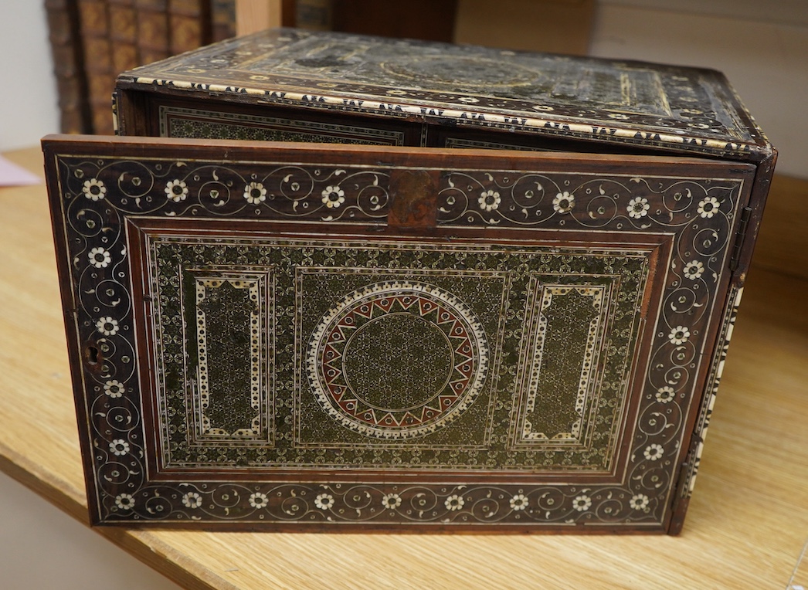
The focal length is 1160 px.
- Using depth, how far is the metal hinge at (x=740, y=238) from the spot at (x=89, y=395)? Answer in a sentence.
- Between the metal hinge at (x=740, y=238) and the spot at (x=89, y=395), the distance is 429 millimeters.
- Give the depth of the metal hinge at (x=740, y=238) relative to the camera. Answer in a sentence.
- The scene depth at the metal hinge at (x=740, y=238) is 732 millimeters.
- Find the real distance, not the image one, between the inlaid wooden cabinet at (x=400, y=283) and the spot at (x=444, y=194). Answer in a sentence.
- The Euclidean distance from the inlaid wooden cabinet at (x=400, y=283) to the spot at (x=444, y=194) measures 66 millimeters.
- Tell me the distance from the camera to the inlaid wooden cabinet. Answer in a sentence.
- The inlaid wooden cabinet has a depth from the camera of 739 millimeters.
- What is the depth value of the spot at (x=350, y=401)? Answer in a sentence.
- The estimated depth of the spot at (x=350, y=401) from the camera is 769 millimeters.
- Give me the depth of the spot at (x=89, y=395). Answer in a sentence.
- The estimated depth of the spot at (x=89, y=395) from the camera is 748 millimeters.
- The spot at (x=298, y=258) is how far from the spot at (x=350, y=401)? Answer in a sentence.
- The vector from the spot at (x=350, y=401) to the spot at (x=298, y=258) has a length of 106 millimeters.
